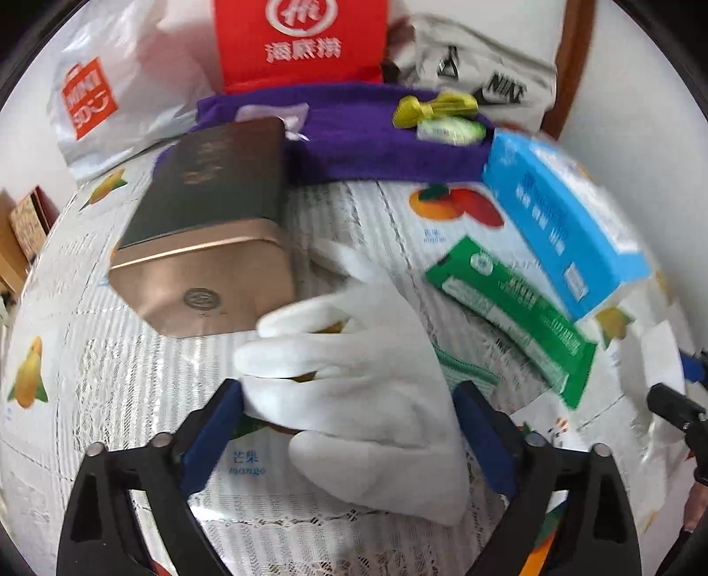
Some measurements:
Question: I want to know how far the surface at x=167, y=119 is from the surface at x=161, y=306.
Answer: About 302 millimetres

Question: Please determine whether the surface at x=371, y=106 is closer to the camera than the surface at x=167, y=119. Answer yes or no.
Answer: No

Question: Next, the distance between the surface at x=505, y=303 and the surface at x=574, y=251.
Answer: About 64 millimetres

Question: Distance between the surface at x=365, y=508 and the surface at x=371, y=106 please
Answer: About 414 millimetres

Question: From where the camera stands, is the surface at x=365, y=508 or the surface at x=574, y=251 closer?
Answer: The surface at x=365, y=508

Question: Which is the closer of the two, the surface at x=161, y=306 or the surface at x=505, y=303?
Answer: The surface at x=161, y=306

Question: distance from camera to the surface at x=441, y=246?
Answer: About 169 millimetres

